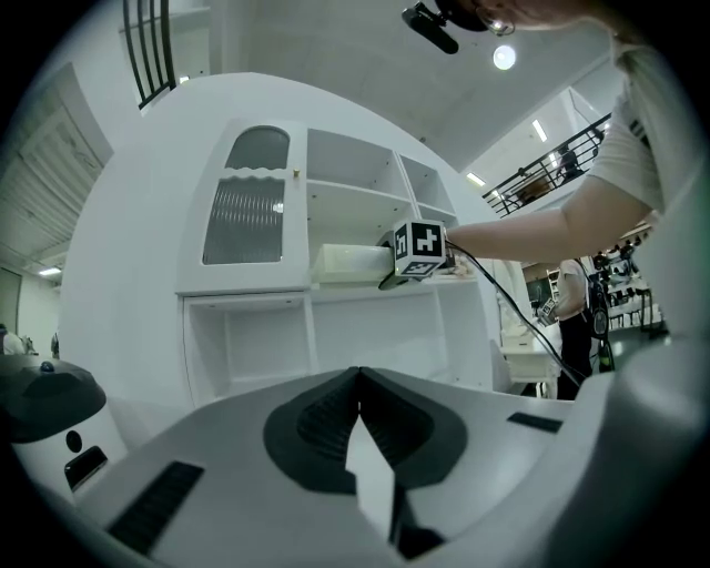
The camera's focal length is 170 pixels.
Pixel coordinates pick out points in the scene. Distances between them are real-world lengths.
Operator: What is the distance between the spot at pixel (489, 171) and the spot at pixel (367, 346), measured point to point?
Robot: 255.3 inches.
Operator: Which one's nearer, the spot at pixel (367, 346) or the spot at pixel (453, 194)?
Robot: The spot at pixel (367, 346).
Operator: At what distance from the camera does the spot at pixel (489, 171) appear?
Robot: 149.7 inches.
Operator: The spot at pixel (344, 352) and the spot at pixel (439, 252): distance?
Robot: 19.7 inches.
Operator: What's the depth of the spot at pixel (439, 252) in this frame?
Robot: 9.5 inches.
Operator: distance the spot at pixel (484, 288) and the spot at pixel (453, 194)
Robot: 32.2 inches.
